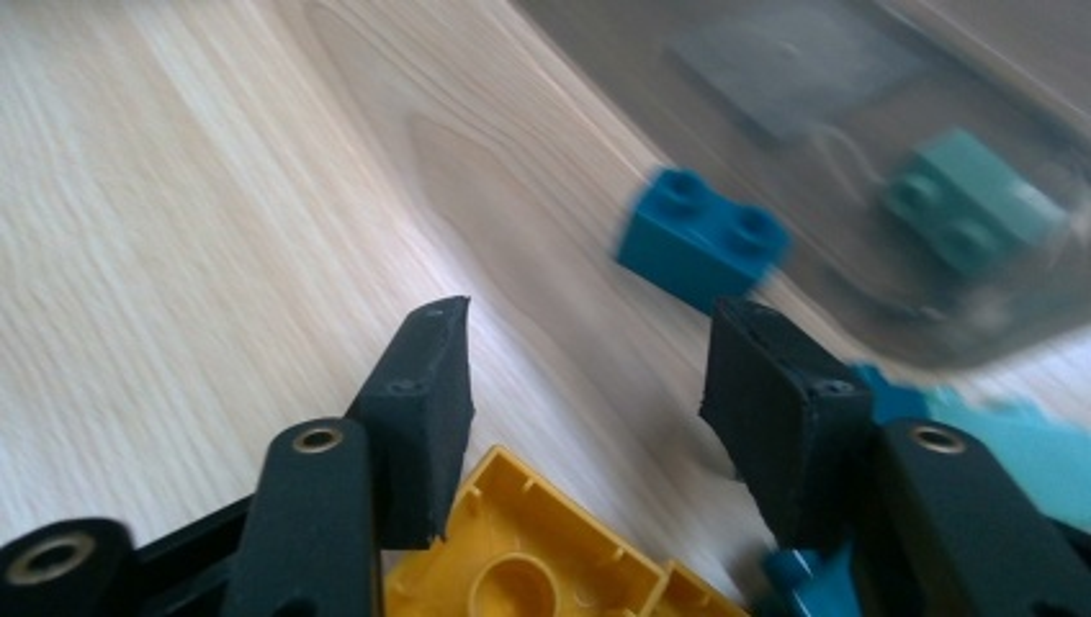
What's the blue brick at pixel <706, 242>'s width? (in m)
0.03 metres
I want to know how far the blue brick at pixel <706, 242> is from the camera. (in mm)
116 millimetres
